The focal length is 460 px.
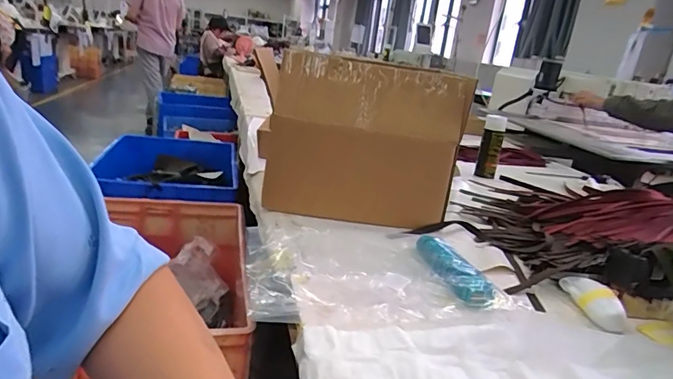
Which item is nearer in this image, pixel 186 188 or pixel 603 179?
pixel 603 179

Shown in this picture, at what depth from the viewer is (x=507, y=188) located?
53.52 inches

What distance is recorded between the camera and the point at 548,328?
0.594m

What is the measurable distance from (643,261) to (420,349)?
419mm

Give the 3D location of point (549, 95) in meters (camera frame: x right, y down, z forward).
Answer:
(1.072, -0.473, 2.311)

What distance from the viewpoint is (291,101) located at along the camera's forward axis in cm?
91.5

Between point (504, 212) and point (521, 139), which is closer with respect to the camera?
point (504, 212)

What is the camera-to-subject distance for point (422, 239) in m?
0.831

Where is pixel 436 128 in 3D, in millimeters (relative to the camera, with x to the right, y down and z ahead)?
(187, -114, 858)

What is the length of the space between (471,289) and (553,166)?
1256 millimetres

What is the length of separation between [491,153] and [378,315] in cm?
109.2

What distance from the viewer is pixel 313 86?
918 mm

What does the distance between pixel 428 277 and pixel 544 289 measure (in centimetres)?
21.5

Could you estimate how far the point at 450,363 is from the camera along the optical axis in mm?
538

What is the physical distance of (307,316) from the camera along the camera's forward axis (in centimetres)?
59.0

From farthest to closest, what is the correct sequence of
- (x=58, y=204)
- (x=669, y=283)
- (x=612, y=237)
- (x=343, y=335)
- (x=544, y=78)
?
(x=544, y=78) > (x=612, y=237) > (x=669, y=283) > (x=343, y=335) > (x=58, y=204)

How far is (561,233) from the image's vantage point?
0.938m

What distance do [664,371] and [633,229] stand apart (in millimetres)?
415

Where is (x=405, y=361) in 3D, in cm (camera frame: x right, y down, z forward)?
(7.9, 19.6, 52.5)

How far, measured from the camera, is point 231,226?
181.3 cm

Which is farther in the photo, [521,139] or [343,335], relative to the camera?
[521,139]

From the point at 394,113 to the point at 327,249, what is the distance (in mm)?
306

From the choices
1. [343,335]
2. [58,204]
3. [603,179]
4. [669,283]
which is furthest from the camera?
[603,179]
